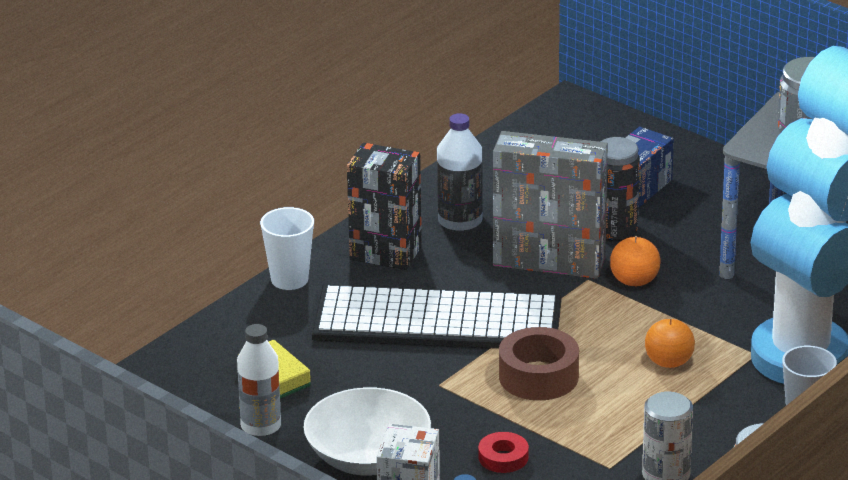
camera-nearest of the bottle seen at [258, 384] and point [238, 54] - the bottle seen at [258, 384]
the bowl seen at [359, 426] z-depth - 14.5 feet
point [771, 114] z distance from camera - 15.4 feet
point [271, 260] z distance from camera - 15.4 feet
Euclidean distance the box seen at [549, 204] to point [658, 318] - 0.8 feet
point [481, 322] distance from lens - 15.2 feet
